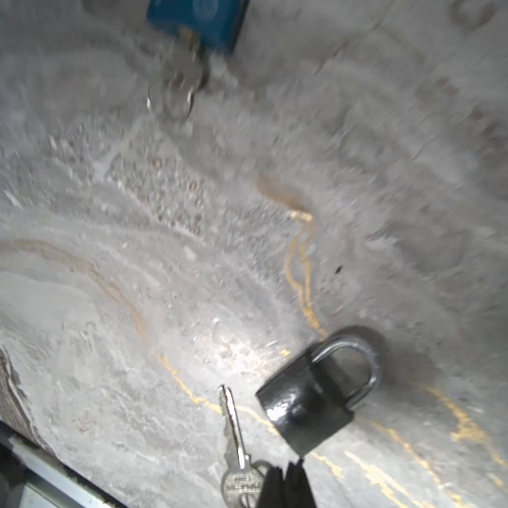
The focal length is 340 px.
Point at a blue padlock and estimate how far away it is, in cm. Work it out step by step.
Location: (213, 15)
Opposite edges: (151, 24), (241, 24)
Span in pixels = 241 - 151 = 90 px
Physical span: about 3.8 cm
Depth = focal length * physical span / span in pixels = 340 * 3.8 / 90 = 14.4 cm
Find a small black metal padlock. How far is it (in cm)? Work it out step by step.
Location: (308, 409)
Opposite edges: (274, 425), (375, 351)
Span in pixels = sqrt((375 - 274)^2 + (425 - 351)^2) = 125 px
Physical span: about 5.0 cm
Depth = focal length * physical span / span in pixels = 340 * 5.0 / 125 = 13.6 cm
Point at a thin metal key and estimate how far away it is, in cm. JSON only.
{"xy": [243, 479], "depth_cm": 16.0}
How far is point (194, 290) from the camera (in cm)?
15.9
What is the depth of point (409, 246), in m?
0.134
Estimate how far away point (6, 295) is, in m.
0.188
